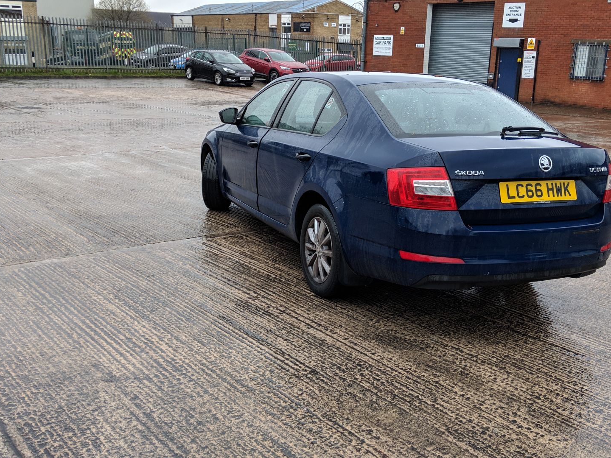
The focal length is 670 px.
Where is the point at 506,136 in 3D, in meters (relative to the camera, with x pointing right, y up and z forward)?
(1.21, 0.55, 4.02)

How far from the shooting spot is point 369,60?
107 ft

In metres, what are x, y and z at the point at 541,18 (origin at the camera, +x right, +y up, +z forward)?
(8.55, 7.61, 24.26)

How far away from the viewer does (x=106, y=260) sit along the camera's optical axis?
513 centimetres

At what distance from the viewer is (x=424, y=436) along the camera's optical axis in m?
2.86

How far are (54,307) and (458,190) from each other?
8.33ft

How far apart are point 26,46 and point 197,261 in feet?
101

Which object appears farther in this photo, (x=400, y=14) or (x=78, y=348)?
(x=400, y=14)

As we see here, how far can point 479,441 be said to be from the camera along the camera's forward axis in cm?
283

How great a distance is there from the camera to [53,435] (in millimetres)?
2812

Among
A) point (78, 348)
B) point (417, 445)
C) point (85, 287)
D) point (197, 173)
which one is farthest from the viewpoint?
point (197, 173)

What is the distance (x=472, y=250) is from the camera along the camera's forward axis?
3.63 m

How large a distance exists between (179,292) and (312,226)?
39.3 inches

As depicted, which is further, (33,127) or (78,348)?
(33,127)

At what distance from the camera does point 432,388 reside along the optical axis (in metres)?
3.28

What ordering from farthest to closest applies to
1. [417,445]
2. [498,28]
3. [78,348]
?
[498,28] > [78,348] > [417,445]

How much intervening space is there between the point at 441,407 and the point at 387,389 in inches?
11.2

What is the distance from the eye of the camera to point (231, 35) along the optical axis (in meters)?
37.6

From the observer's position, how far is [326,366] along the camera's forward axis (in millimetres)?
3497

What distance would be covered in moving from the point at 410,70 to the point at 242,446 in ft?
96.9

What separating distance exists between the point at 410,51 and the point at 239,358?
92.9ft

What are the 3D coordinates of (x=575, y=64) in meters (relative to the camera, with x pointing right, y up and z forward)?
(9.46, 5.77, 23.50)

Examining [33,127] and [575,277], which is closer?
[575,277]
